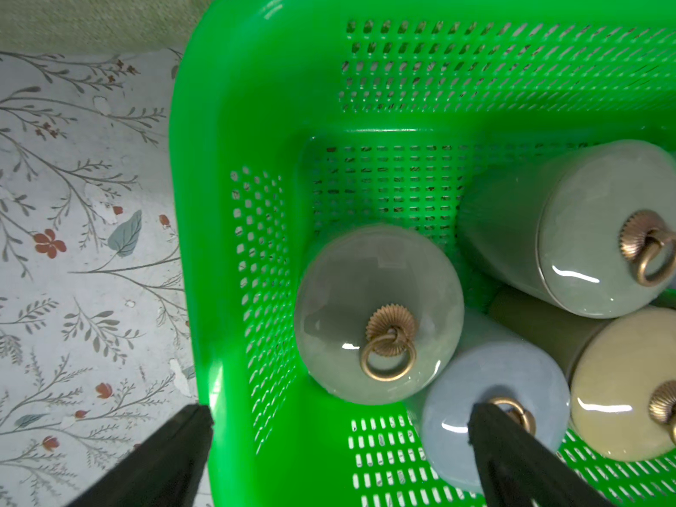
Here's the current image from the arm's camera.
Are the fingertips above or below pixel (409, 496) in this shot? In the shot, the fingertips are above pixel (409, 496).
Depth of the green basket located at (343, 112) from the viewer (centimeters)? Maybe 17.6 centimetres.
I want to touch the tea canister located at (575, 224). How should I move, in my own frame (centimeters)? The move is 9.8 centimetres right, 4.3 centimetres up and 5.5 centimetres forward.
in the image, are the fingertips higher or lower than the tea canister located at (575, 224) In the image, the fingertips appear lower than the tea canister located at (575, 224).
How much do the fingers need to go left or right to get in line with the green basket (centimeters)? 0.5 centimetres left.
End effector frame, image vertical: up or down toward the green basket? It's up.
